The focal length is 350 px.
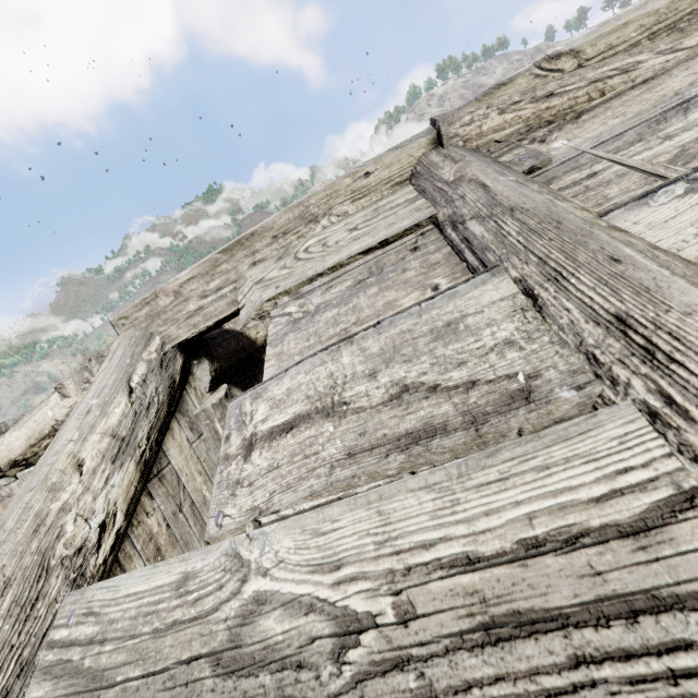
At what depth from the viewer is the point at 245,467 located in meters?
1.17

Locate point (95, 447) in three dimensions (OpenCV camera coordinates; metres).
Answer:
(-1.35, 0.52, 1.85)

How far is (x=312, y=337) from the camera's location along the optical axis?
1.51 meters

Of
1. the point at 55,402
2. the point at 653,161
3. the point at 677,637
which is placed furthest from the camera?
the point at 55,402

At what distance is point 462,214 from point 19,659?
7.70 ft

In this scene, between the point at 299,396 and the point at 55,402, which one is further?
the point at 55,402

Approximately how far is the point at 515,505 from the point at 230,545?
767 mm

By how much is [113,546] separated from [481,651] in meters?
1.84

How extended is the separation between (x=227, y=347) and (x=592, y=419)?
2.98m

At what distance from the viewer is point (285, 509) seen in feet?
3.26

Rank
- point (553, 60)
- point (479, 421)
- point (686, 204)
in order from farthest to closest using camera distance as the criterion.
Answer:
point (553, 60)
point (686, 204)
point (479, 421)

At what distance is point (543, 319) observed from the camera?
3.12ft

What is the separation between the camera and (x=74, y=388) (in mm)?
3064

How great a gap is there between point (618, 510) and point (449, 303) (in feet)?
2.35

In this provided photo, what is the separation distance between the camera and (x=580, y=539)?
614mm

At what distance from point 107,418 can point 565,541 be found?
2.24 meters

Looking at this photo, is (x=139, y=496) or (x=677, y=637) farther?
(x=139, y=496)

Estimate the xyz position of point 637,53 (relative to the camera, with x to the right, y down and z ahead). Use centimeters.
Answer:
(141, -144, 171)

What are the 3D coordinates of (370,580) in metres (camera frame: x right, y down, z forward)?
(0.05, 0.49, 0.74)

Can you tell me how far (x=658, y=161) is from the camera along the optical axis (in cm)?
123

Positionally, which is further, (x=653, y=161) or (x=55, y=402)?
(x=55, y=402)

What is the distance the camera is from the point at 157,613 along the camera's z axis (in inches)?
38.0

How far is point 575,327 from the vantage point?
2.80ft
